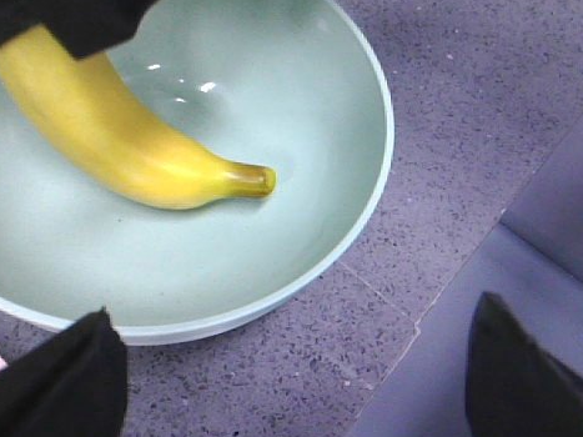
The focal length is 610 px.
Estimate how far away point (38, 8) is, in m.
0.159
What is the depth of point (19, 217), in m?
0.279
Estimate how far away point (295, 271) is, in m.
0.245
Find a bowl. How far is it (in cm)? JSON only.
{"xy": [247, 59], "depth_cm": 31.9}
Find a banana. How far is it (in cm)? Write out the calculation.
Position in the image: (79, 103)
Opposite edges: (0, 46), (218, 198)
Apparent size = √((218 − 0)² + (198 − 46)²) = 266 px
Real size ≈ 10.7 cm
Depth = focal length × real size ÷ apparent size = 610 × 10.7 ÷ 266 = 24.5 cm
